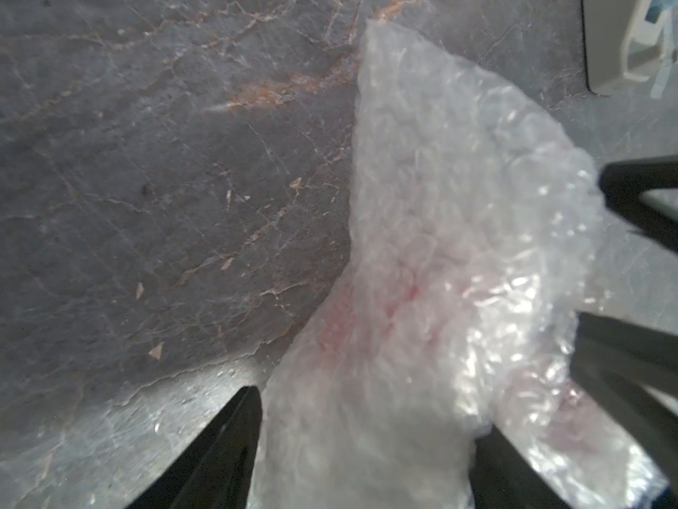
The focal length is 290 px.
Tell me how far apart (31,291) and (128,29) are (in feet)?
0.309

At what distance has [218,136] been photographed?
122mm

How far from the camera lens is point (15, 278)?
9.8cm

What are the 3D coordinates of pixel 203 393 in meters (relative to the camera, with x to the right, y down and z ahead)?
(-0.057, 0.056, 0.125)

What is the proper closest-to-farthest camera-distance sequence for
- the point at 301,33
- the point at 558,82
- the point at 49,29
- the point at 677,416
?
the point at 677,416 < the point at 49,29 < the point at 301,33 < the point at 558,82

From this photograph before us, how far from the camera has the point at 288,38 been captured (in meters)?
0.131

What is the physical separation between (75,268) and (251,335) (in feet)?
0.223

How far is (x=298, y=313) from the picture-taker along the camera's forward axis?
0.461 ft

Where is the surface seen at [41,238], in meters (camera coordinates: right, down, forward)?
(-0.102, -0.005, 0.100)

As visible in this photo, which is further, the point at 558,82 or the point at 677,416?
the point at 558,82

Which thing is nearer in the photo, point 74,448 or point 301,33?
point 74,448

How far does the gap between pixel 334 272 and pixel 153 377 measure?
0.087 m

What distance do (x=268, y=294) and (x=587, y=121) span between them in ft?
1.003

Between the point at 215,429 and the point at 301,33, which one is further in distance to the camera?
the point at 301,33

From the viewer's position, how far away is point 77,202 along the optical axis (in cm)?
10.4

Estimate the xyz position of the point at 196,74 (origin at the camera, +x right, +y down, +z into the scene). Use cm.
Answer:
(-5.8, -6.9, 11.7)

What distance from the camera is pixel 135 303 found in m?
0.113

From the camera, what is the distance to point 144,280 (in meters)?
0.114

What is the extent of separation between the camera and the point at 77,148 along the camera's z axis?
0.103m

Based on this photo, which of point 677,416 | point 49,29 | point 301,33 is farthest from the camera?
point 301,33

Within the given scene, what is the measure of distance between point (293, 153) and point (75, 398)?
123 millimetres

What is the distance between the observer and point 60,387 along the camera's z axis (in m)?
0.105

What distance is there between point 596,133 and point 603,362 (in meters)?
0.279
